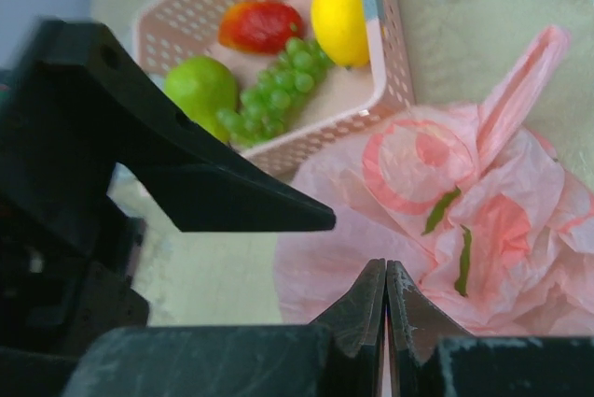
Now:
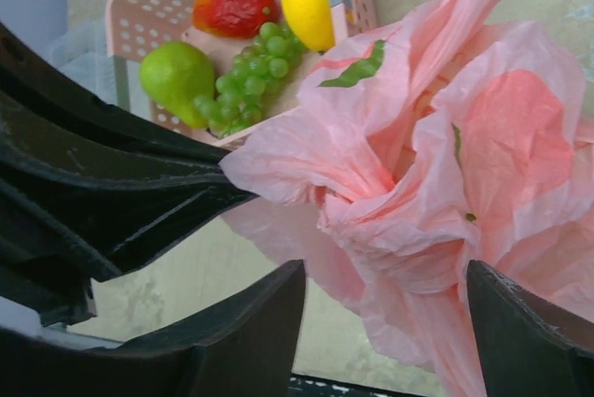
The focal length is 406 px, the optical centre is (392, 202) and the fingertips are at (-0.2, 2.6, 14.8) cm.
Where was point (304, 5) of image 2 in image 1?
[334, 21]
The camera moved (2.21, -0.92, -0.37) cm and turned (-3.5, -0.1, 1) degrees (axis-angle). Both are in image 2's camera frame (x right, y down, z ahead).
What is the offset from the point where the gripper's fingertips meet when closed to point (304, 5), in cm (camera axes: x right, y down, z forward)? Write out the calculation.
Match in image 1: (334, 21)
Lens distortion: small
Corrected for the turn = (334, 21) rotated by (3.5, 0.1, -1) degrees = (330, -8)
Shift in x = 330 - 304 = 26 px
Pixels from centre = 330 - 392 = -62 px
Depth = (focal length · move right - pixels from centre · move ahead) / shift = (406 · 2.21 - (-62) · (-0.37)) / 26 = (897.26 - 22.94) / 26 = 874.32 / 26 = 33.6 cm
Right of the camera = (x - centre x) · depth / focal length = (304 - 392) · 33.6 / 406 = -7.3 cm
Down from the camera = (y - centre y) · depth / focal length = (5 - 202) · 33.6 / 406 = -16.3 cm
From the fingertips = (right, down, depth) - fingertips = (-7.3, -16.3, 33.6) - (-0.2, 2.6, 14.8) = (-7.1, -18.9, 18.8) cm
Between the fingers? no
